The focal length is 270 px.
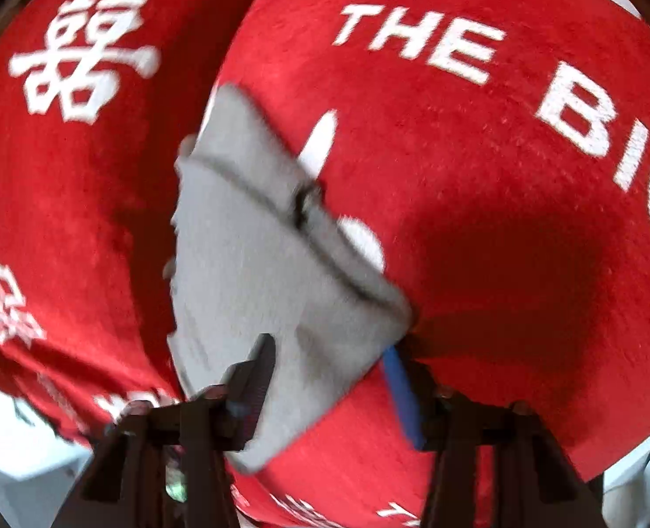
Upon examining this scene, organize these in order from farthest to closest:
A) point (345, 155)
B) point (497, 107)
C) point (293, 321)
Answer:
point (293, 321) → point (345, 155) → point (497, 107)

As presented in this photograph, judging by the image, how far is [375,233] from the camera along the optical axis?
108mm

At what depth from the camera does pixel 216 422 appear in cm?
6.9

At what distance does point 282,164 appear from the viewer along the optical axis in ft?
0.45

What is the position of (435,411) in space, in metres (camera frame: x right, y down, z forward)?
(0.034, 0.046, 0.070)

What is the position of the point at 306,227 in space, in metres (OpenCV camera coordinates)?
(-0.009, -0.018, 0.132)

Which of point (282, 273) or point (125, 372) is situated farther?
point (125, 372)

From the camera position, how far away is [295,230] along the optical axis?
0.13 m

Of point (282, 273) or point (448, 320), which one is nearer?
point (448, 320)

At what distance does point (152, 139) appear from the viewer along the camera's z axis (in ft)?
0.66

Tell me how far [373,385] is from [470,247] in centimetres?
7.8

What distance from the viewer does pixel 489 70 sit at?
64mm

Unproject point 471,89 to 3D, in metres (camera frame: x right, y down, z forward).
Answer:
(0.051, -0.062, 0.071)

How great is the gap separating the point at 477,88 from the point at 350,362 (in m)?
0.12

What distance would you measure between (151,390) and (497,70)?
2.170 ft

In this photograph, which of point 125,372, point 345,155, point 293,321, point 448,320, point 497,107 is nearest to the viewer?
point 497,107

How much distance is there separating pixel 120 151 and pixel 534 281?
30.1 centimetres

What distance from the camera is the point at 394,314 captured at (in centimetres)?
10.3

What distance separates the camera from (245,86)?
0.17 metres

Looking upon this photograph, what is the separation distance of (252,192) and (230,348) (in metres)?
0.12

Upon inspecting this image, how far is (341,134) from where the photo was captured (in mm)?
112

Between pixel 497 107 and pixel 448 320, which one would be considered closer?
pixel 497 107

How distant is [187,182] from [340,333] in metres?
0.20
